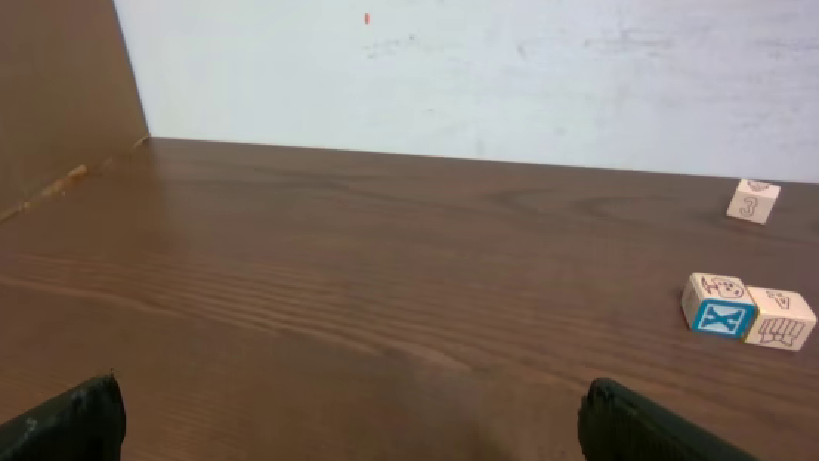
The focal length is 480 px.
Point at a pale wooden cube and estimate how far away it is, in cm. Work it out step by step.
Location: (757, 194)
Endpoints: (748, 220), (758, 182)
Size in pixels = √((758 - 748)² + (220 - 182)²) = 39 px
Real size ≈ 3.7 cm
Distance = focal length · real size / size in pixels = 480 · 3.7 / 39 = 45.5 cm
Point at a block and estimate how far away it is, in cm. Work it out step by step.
Location: (719, 306)
Endpoints: (713, 333), (723, 276)
Size in pixels = √((723 - 713)² + (333 - 276)²) = 58 px
Real size ≈ 4.0 cm
Distance = focal length · real size / size in pixels = 480 · 4.0 / 58 = 33.1 cm
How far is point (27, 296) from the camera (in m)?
0.414
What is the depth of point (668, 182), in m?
0.526
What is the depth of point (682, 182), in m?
0.524
